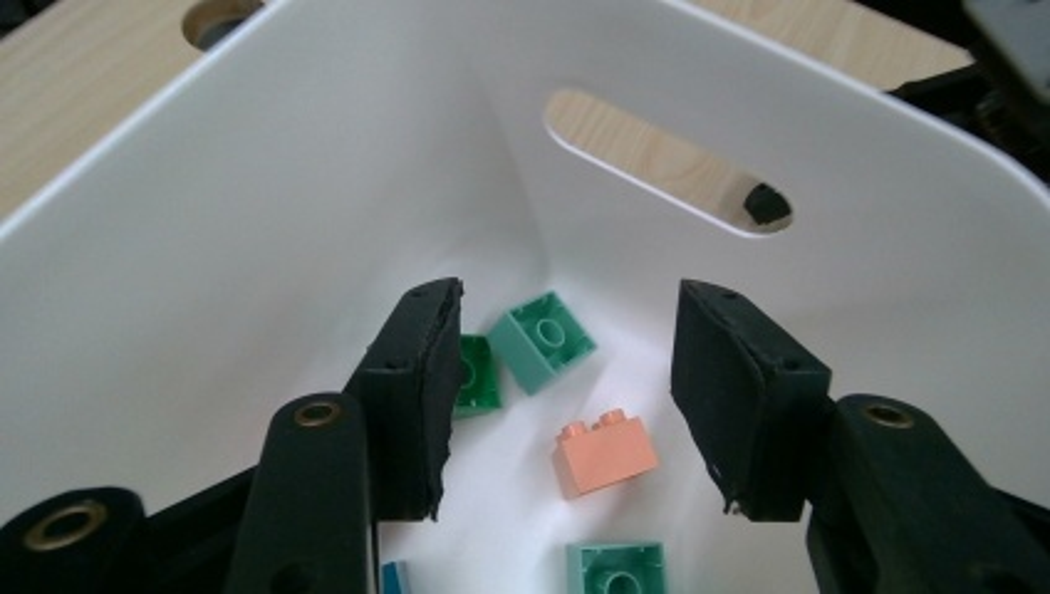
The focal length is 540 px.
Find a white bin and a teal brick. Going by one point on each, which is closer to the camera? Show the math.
White bin: at (345, 167), depth ≈ 16.6 cm
Teal brick: at (541, 340), depth ≈ 21.5 cm
Depths: 16.6 < 21.5
Closer to the camera: white bin
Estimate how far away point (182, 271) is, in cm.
13.0
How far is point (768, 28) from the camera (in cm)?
34.5
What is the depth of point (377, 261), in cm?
21.8
